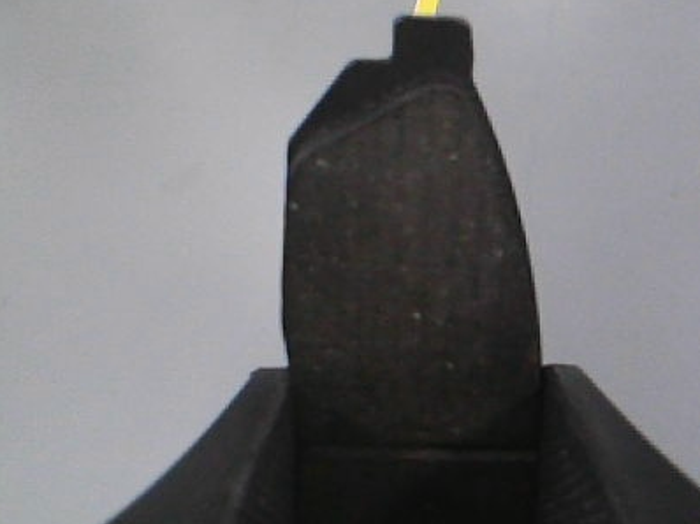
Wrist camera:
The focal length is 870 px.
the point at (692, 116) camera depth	5.6 feet.
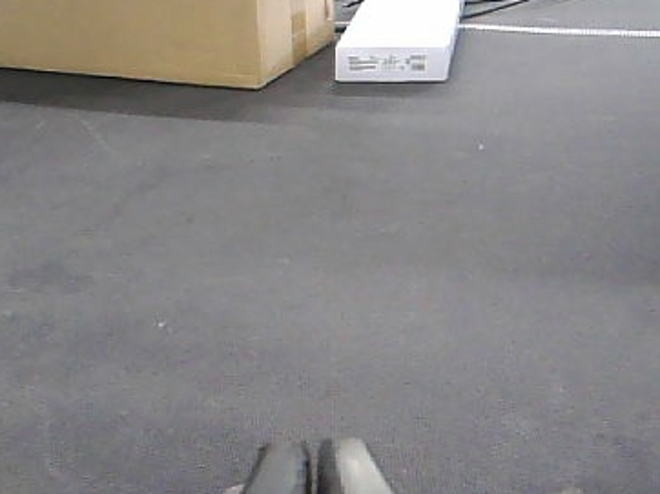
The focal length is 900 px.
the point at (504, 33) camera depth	4.3 feet.
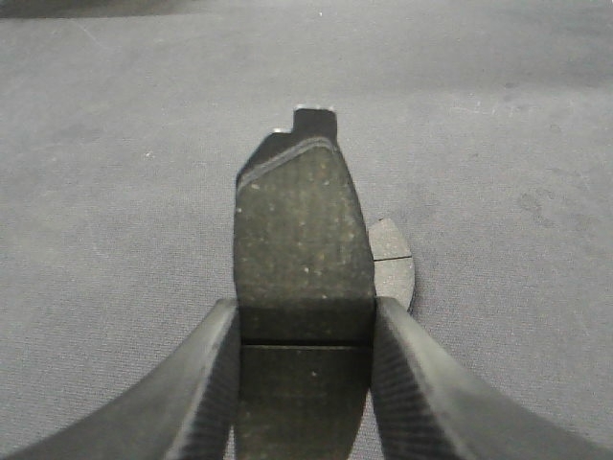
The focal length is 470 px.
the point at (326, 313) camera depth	0.4 feet.
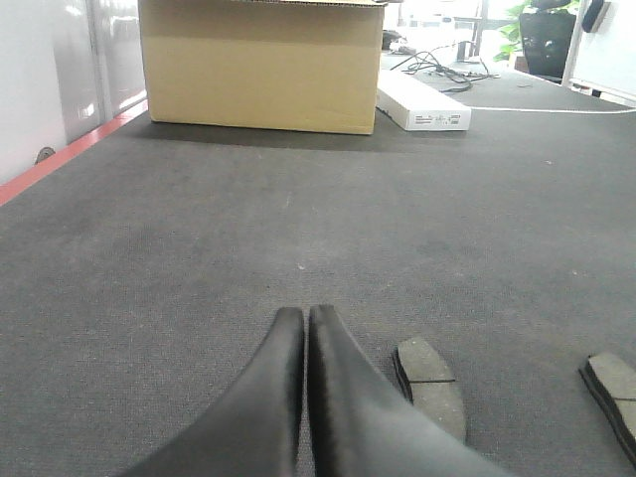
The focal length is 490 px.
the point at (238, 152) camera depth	2.8 feet.
